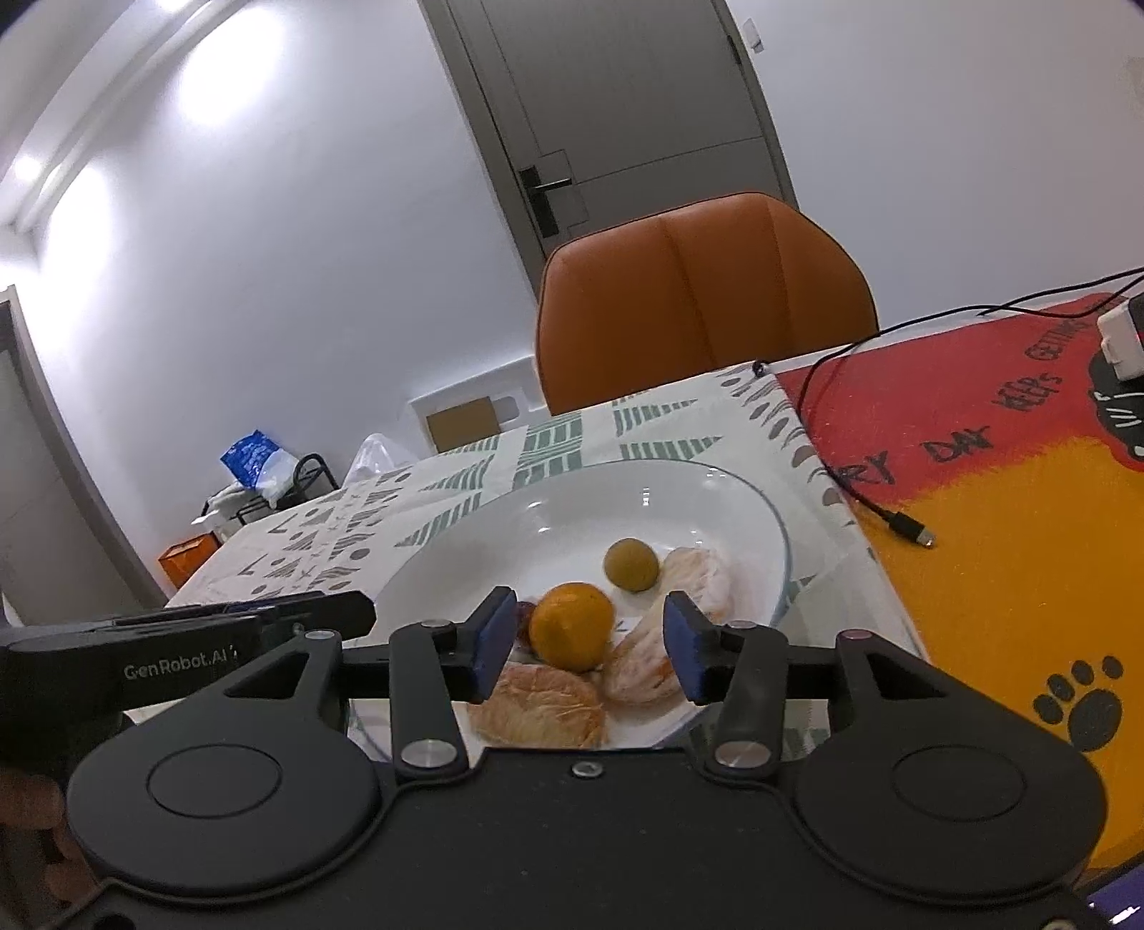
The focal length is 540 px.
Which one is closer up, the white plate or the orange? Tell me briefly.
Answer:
The orange is nearer the lens.
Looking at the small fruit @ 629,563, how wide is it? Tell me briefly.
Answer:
I'd estimate 2.7 cm.
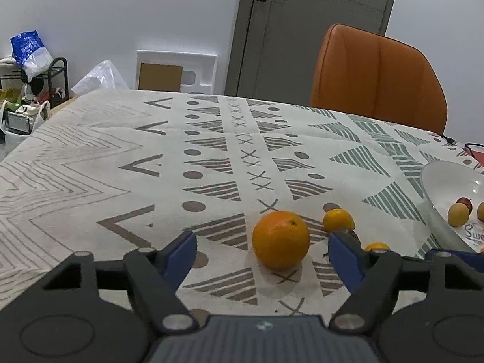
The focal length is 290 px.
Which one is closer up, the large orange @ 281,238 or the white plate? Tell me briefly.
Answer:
The large orange is nearer the lens.
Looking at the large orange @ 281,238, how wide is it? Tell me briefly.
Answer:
I'd estimate 3.9 cm.
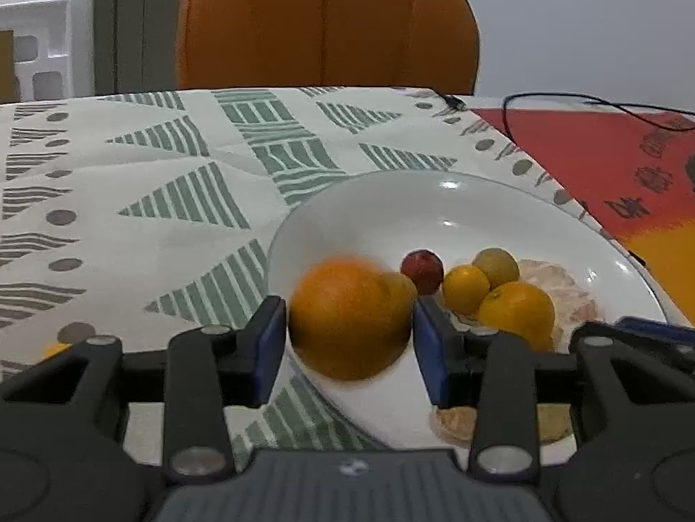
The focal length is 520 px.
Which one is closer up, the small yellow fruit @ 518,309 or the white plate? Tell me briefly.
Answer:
The small yellow fruit is nearer the lens.
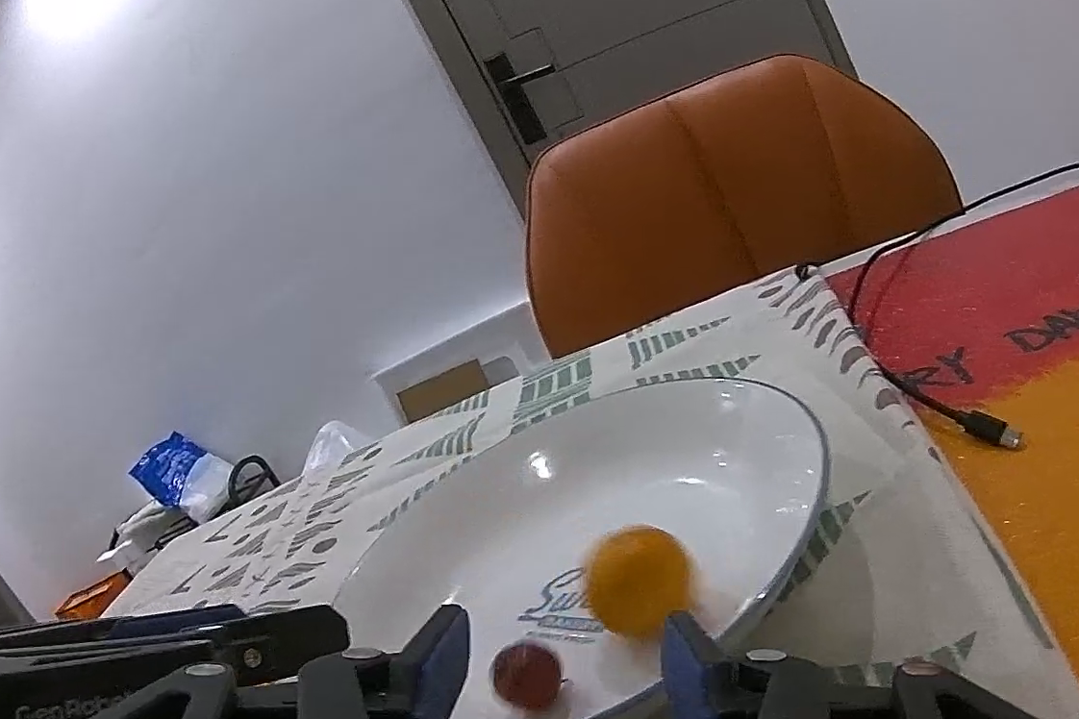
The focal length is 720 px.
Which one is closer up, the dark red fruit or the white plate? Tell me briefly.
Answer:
The dark red fruit is nearer the lens.
